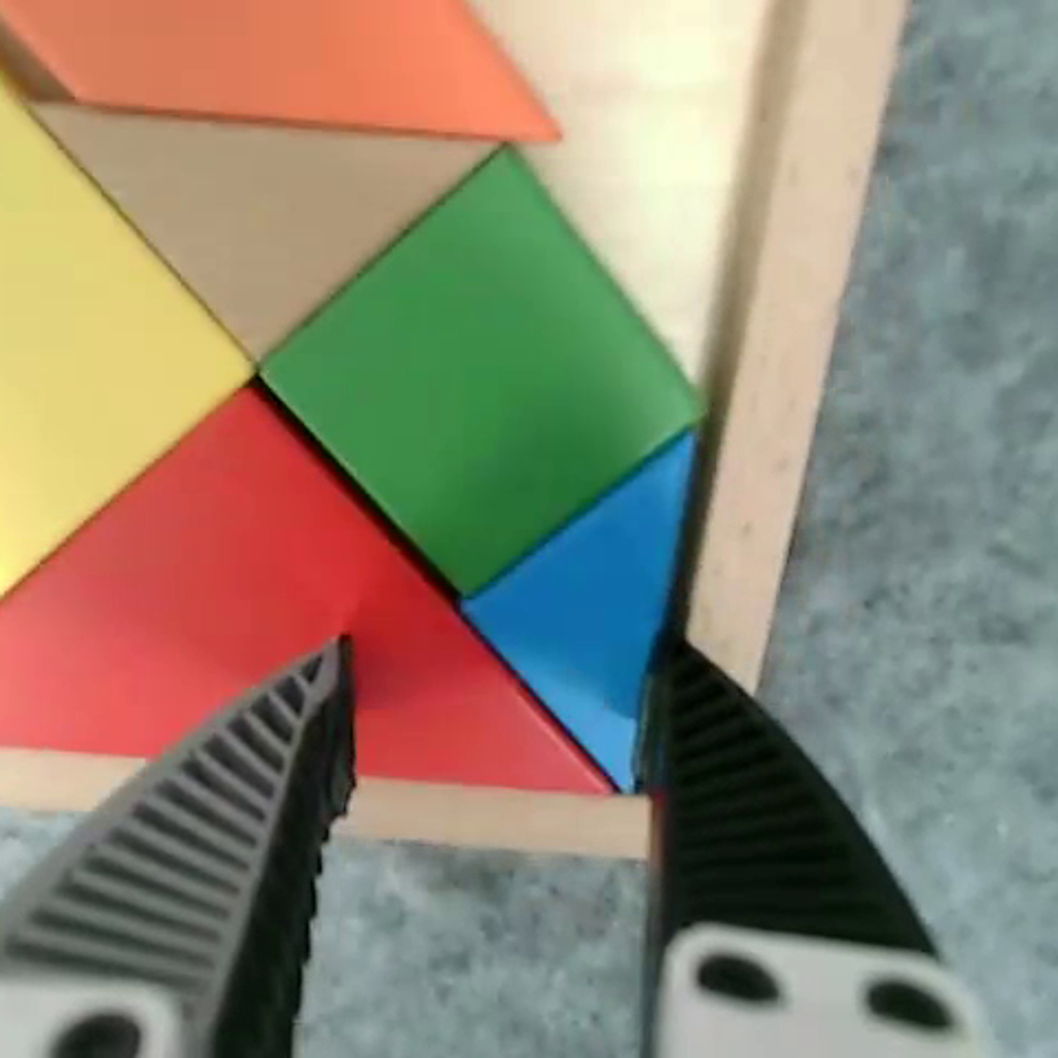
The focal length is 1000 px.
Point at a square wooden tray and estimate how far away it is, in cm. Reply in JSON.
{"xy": [792, 373], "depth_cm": 10.0}
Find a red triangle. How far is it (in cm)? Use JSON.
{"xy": [175, 620], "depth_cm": 10.9}
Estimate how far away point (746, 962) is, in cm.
7.3
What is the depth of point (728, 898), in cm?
8.2
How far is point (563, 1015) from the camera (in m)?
0.145
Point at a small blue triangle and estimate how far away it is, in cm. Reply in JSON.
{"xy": [583, 605], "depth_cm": 10.9}
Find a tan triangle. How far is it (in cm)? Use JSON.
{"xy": [254, 219], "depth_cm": 9.4}
